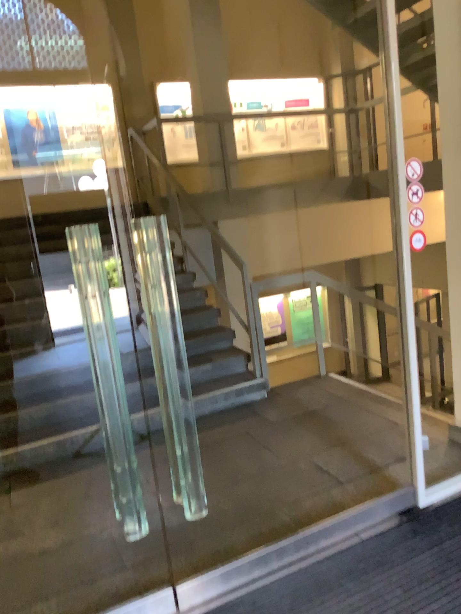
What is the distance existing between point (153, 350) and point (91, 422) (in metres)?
2.09

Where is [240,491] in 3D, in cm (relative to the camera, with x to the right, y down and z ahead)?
(6, 105, 279)

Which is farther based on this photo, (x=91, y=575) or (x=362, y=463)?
(x=362, y=463)

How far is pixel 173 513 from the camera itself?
255 cm

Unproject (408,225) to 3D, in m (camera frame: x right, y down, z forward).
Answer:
(0.82, -0.34, 2.33)

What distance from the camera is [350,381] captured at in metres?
4.31

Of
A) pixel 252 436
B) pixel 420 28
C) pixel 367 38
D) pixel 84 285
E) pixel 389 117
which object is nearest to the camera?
pixel 84 285

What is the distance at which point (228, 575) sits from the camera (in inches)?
84.9

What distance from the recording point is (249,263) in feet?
13.4

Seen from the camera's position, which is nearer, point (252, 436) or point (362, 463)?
point (362, 463)

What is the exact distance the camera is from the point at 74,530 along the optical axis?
2.62 m

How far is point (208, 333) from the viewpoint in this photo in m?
4.65

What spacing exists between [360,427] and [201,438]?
1.07 metres

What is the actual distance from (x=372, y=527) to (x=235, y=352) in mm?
2260

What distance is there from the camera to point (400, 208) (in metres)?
2.26

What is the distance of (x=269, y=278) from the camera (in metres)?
4.32

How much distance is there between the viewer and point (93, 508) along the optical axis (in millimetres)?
2814

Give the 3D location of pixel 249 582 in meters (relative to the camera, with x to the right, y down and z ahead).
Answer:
(0.08, 1.17, 2.11)

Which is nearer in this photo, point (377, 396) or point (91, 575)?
point (91, 575)

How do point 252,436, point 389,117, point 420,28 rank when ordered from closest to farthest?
point 389,117 < point 252,436 < point 420,28

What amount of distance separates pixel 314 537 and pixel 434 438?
4.04 feet

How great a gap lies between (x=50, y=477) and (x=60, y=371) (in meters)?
0.97

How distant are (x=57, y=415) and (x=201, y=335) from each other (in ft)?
4.71
